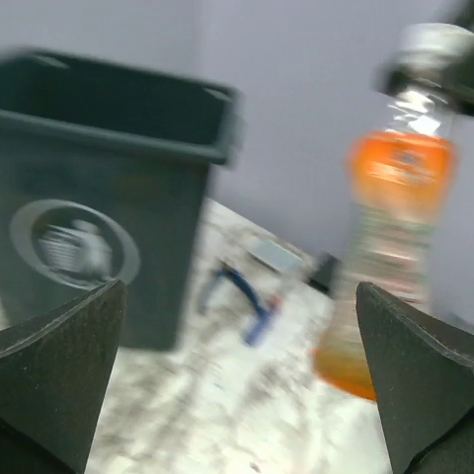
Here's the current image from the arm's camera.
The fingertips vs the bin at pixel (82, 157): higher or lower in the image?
lower
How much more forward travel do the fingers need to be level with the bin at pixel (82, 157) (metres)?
0.224
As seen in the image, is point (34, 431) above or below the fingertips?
below
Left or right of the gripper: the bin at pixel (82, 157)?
left
